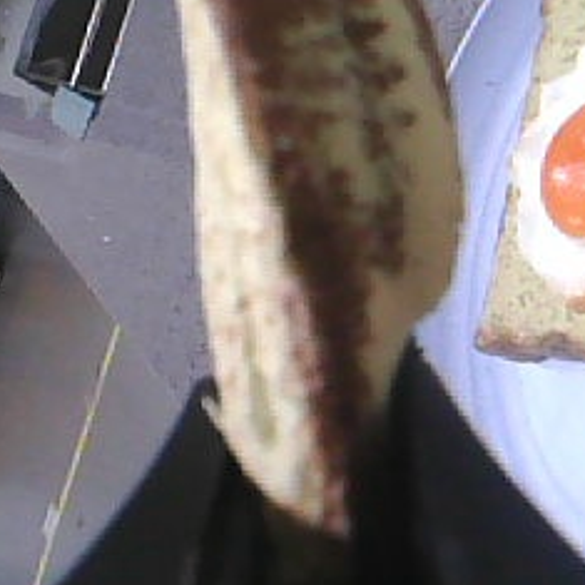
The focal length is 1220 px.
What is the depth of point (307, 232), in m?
0.091
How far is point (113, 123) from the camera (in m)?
0.976
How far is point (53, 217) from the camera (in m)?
1.077
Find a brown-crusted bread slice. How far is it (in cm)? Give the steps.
Location: (329, 192)
Edges: (198, 225), (461, 201)
Size in pixels = √((461 - 198)² + (225 - 201)²) = 264 px
True size ≈ 2.1 cm
Distance from the camera = focal length · true size / size in pixels = 1220 · 2.1 / 264 = 9.7 cm
